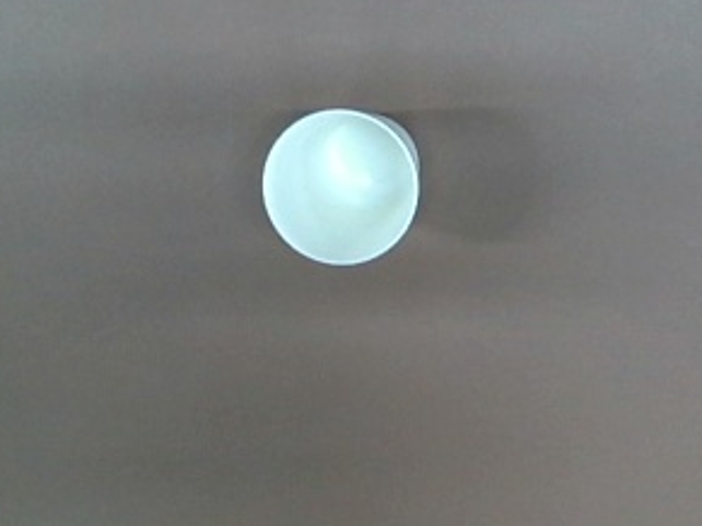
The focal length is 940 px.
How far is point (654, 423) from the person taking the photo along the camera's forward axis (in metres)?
0.535

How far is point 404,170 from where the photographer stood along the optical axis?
20.50 inches

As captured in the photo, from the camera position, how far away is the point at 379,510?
586mm

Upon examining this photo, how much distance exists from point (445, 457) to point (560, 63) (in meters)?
0.244

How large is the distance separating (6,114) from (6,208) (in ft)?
0.183

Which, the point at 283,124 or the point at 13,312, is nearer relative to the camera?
the point at 283,124

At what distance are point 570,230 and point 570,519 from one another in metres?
0.180

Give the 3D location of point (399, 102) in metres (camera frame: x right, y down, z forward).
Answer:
(0.028, -0.090, 0.522)

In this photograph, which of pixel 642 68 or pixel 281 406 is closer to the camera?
pixel 642 68

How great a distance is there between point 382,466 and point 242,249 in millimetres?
156

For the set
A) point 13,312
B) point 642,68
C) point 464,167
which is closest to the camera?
point 642,68

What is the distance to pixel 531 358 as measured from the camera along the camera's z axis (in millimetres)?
542

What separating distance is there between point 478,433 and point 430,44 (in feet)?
0.754

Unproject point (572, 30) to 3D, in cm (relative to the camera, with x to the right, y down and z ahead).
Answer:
(12.0, -12.7, 49.1)

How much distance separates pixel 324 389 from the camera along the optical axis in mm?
574

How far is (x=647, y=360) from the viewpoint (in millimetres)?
527

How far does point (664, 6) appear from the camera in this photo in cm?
47.7

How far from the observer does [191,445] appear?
0.601 meters

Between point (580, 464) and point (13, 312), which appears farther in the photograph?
point (13, 312)

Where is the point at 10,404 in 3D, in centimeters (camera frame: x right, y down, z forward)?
(-20.5, 8.6, 62.0)

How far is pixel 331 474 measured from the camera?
1.924 feet

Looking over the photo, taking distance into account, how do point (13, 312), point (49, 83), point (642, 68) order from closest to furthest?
point (642, 68) < point (49, 83) < point (13, 312)

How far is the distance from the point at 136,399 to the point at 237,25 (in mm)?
235
